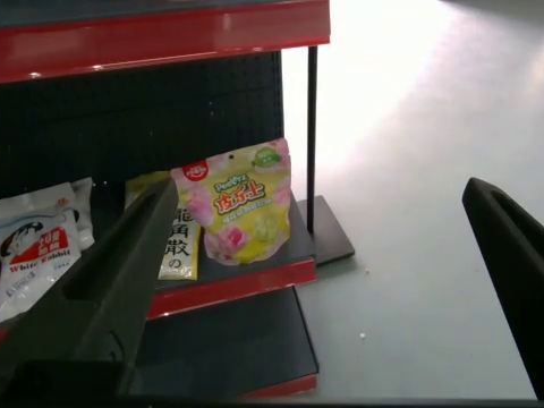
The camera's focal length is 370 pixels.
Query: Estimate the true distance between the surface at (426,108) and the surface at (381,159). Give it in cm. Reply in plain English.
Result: Straight-line distance, the surface at (426,108) to the surface at (381,159): 50.6 centimetres.
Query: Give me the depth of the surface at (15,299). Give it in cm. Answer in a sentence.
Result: In this image, the depth of the surface at (15,299) is roughly 60.9 centimetres.
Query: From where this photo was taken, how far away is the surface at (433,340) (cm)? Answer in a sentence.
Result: The distance between the lens and the surface at (433,340) is 115.1 centimetres.
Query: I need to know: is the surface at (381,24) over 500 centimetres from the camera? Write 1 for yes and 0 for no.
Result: 0
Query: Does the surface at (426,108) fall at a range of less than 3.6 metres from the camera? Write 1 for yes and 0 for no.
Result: 1
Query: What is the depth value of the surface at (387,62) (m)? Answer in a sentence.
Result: In camera coordinates, the surface at (387,62) has a depth of 2.225 metres.
